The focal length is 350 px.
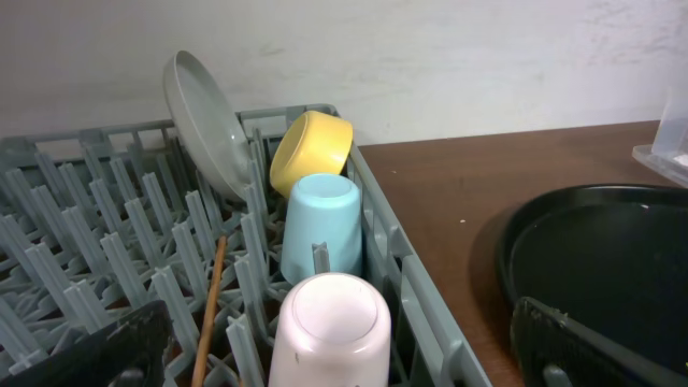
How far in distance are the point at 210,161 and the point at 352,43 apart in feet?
1.06

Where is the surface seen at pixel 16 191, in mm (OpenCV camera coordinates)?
(-386, -3, 407)

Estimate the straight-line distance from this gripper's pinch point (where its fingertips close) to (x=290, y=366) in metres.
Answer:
0.09

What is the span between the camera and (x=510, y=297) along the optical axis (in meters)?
0.29

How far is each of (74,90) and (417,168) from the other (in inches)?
21.67

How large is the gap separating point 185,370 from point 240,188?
0.617ft

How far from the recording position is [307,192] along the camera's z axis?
0.918 ft

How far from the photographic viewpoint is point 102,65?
527 millimetres

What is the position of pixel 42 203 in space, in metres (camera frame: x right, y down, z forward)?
(-0.311, 0.010, 0.356)

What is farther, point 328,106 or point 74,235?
point 328,106

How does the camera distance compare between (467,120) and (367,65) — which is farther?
(467,120)

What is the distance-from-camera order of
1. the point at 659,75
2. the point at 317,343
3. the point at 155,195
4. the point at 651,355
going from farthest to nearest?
the point at 659,75 > the point at 155,195 > the point at 651,355 > the point at 317,343

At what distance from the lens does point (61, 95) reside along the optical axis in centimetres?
54.3

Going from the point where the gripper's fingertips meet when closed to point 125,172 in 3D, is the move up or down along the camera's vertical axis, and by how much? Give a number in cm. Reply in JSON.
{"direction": "up", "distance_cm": 6.0}

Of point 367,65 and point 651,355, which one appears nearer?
point 651,355

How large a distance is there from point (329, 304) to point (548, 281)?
0.25 m

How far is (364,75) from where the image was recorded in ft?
1.87

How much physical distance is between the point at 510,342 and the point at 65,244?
17.82 inches

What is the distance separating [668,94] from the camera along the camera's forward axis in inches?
24.92

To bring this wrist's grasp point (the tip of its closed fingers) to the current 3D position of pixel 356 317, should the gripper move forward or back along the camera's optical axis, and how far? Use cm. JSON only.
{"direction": "forward", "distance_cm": 8.2}

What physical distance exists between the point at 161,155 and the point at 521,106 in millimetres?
585

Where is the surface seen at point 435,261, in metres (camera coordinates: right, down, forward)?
(0.094, 0.069, 0.360)

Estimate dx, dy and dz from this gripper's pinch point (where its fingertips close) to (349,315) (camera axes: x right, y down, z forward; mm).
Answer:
(4, 28, 82)

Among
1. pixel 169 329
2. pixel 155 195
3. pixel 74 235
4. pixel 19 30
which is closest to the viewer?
pixel 169 329

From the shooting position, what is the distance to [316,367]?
161 mm

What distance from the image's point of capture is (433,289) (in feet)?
0.64

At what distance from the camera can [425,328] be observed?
199 mm
